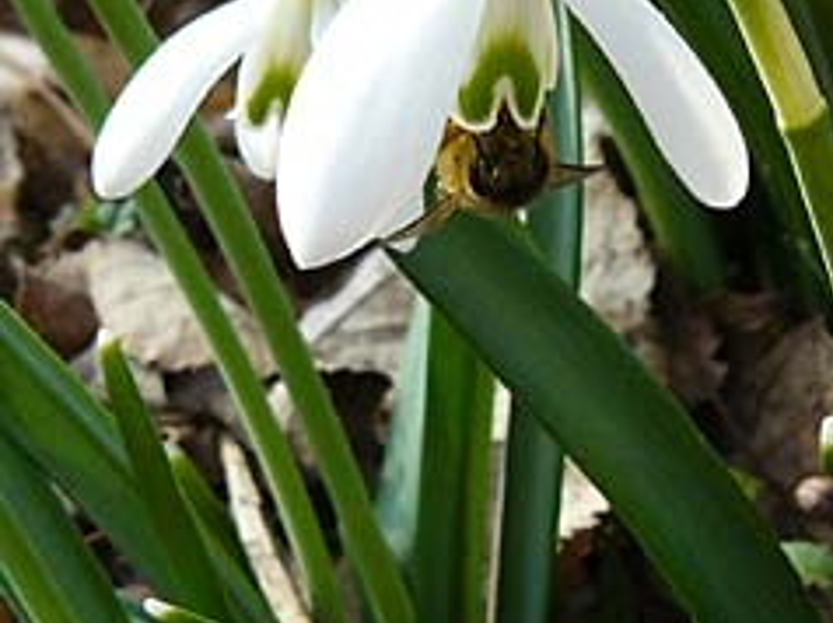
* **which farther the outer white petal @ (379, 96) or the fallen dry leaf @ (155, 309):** the fallen dry leaf
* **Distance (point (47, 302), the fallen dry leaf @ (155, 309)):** 15 mm
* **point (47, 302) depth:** 432 mm
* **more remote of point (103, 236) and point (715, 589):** point (103, 236)
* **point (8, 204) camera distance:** 470 mm
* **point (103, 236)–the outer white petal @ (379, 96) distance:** 187 mm
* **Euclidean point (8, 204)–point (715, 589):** 185 mm
